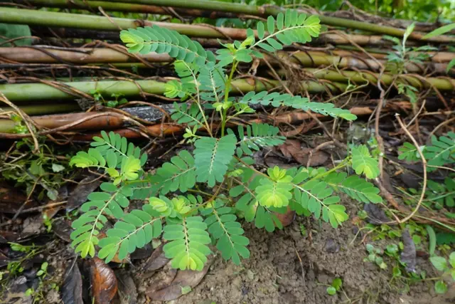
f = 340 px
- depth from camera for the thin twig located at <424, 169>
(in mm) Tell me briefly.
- Depth: 257 millimetres.
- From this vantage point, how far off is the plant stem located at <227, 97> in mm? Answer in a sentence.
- The camera is 205 millimetres from the plant stem located at <227, 97>.
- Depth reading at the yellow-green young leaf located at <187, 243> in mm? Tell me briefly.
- Looks like 169 millimetres.
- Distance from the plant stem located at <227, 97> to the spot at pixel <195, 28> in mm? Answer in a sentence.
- It comes to 138 millimetres.
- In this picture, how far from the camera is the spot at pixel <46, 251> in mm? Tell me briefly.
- Somewhere near 223 millimetres.
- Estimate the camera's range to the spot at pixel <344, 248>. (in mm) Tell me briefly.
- Roughly 237 millimetres.
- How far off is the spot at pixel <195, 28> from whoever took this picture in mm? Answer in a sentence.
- The spot at pixel <195, 28> sits about 313 millimetres away.
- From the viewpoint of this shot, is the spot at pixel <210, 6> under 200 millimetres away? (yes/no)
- No
